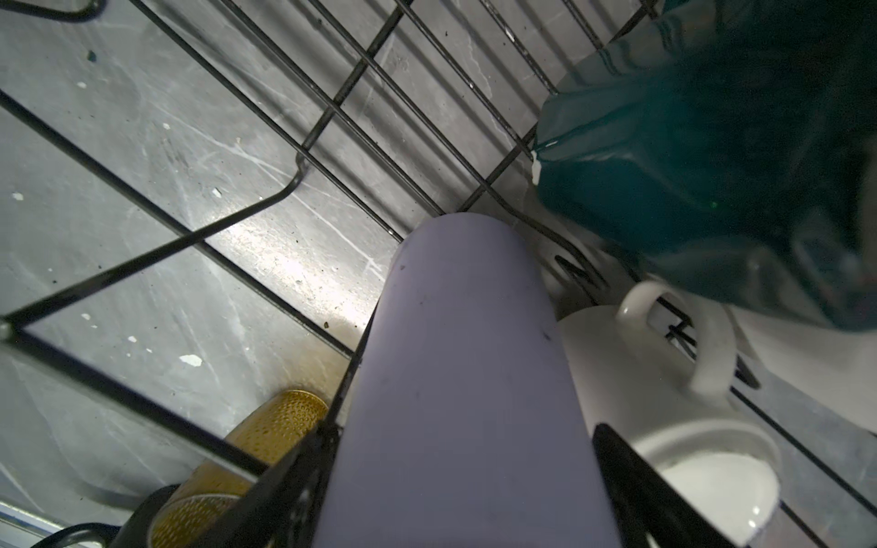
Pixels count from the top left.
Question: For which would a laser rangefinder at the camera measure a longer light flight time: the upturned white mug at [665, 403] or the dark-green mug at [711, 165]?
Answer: The upturned white mug.

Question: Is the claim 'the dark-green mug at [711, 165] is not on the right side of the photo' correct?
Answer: No.

